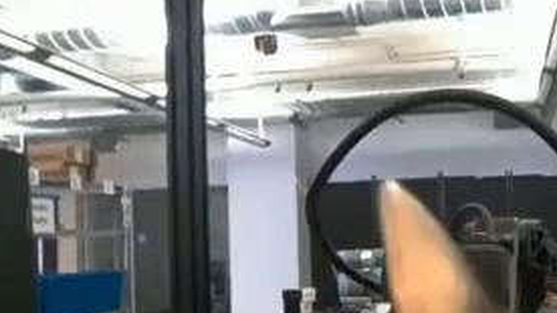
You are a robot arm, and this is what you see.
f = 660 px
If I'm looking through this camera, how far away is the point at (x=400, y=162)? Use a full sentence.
The depth of the point at (x=400, y=162) is 15.3 ft.
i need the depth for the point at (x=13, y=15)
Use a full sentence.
The distance between the lens and the point at (x=13, y=15) is 14.3 ft.
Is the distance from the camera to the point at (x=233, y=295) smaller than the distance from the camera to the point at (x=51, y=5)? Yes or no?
No
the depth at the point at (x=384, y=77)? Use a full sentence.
The image puts the point at (x=384, y=77) at a depth of 16.0 ft.
